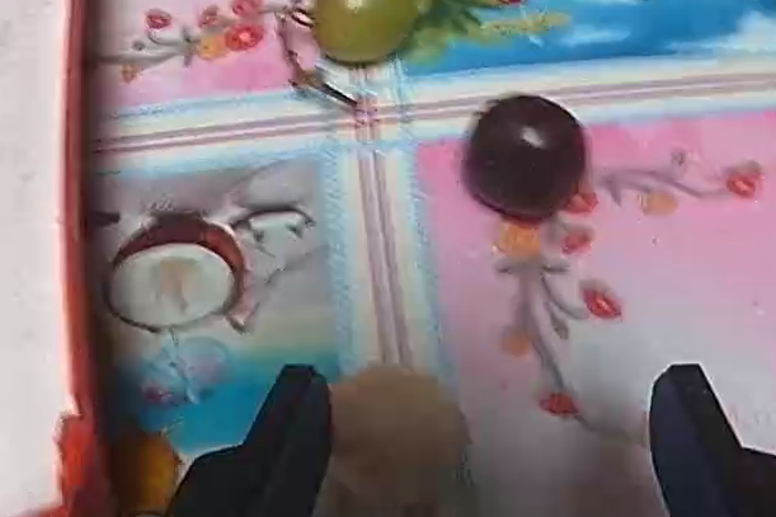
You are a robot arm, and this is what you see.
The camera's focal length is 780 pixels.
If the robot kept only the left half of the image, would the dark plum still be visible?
no
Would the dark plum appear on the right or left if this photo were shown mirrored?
left
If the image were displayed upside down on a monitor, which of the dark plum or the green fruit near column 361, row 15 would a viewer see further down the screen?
the green fruit
